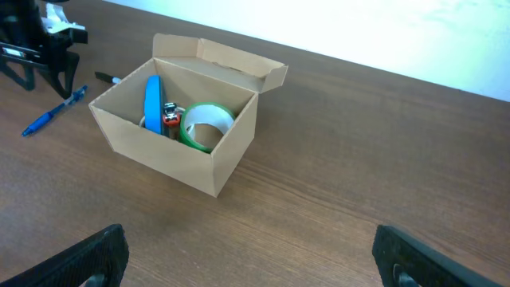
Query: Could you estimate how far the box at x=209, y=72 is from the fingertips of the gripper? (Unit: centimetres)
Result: 38.1 cm
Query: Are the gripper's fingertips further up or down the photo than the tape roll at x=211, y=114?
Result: down
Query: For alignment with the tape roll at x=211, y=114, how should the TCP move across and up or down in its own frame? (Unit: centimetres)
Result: left 6.9 cm, down 6.1 cm
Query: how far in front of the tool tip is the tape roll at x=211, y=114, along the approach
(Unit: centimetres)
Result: 32.7 cm
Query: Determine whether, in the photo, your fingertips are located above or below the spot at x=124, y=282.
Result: above
